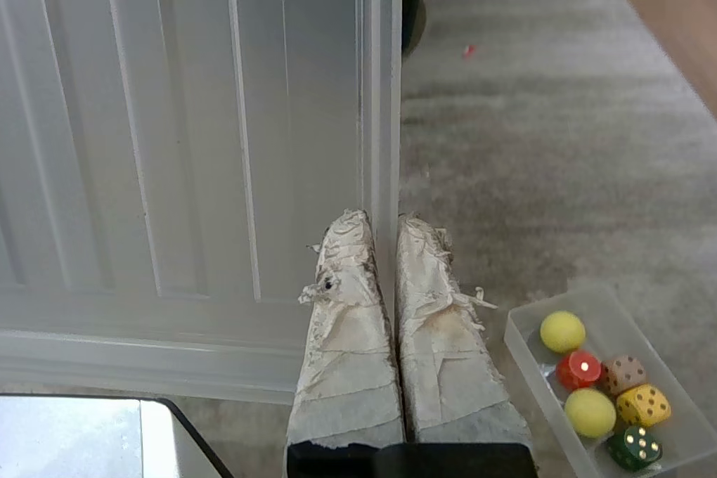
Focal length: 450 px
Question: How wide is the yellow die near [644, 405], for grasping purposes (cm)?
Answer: 6.7 cm.

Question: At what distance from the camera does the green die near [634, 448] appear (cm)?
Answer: 60.9 cm.

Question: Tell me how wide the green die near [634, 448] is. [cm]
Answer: 6.1 cm.

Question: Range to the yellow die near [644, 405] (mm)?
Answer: 633 mm.

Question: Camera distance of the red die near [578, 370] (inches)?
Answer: 26.2 in.

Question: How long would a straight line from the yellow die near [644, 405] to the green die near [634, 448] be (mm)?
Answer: 63 mm.

